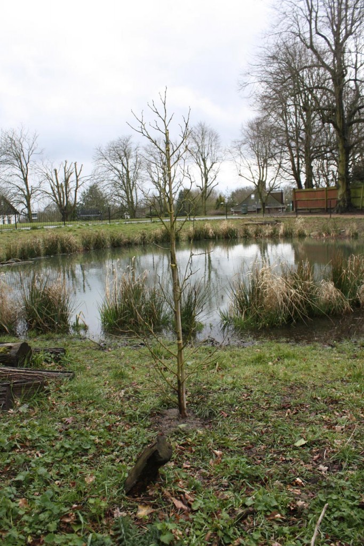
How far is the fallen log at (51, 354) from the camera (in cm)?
488.3
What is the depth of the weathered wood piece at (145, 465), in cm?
237.3
